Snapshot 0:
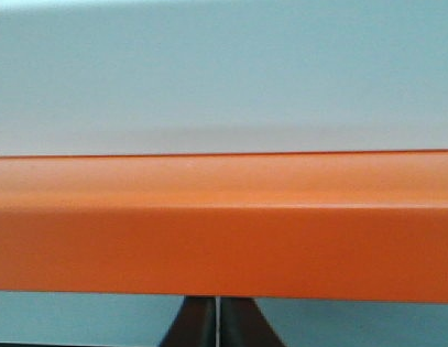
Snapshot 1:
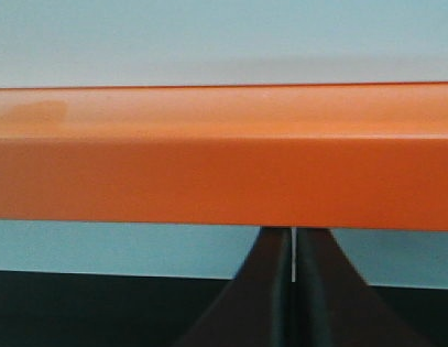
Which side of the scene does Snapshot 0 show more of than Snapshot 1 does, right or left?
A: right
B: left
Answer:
A
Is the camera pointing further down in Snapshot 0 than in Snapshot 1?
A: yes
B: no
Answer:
B
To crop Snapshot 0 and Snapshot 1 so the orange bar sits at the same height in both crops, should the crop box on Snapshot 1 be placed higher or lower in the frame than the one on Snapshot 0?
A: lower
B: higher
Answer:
B
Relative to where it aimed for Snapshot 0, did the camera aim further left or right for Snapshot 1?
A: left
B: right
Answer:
A
